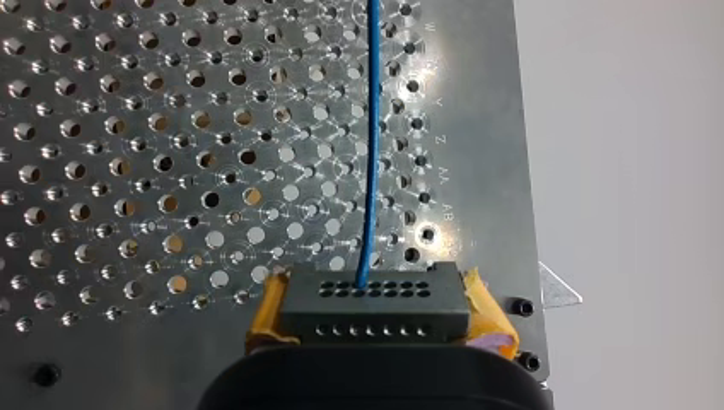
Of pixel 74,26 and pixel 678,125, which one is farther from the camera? I'd go with pixel 678,125.
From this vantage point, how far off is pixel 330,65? The camera is 26.6 centimeters from pixel 330,65.
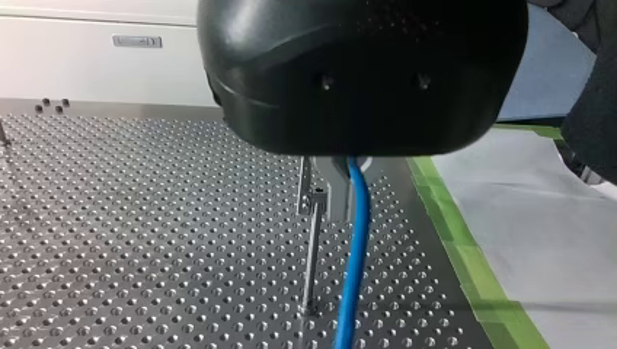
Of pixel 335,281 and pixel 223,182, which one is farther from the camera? I'd go with pixel 223,182.
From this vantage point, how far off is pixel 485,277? The camera is 44.9 centimeters from pixel 485,277.
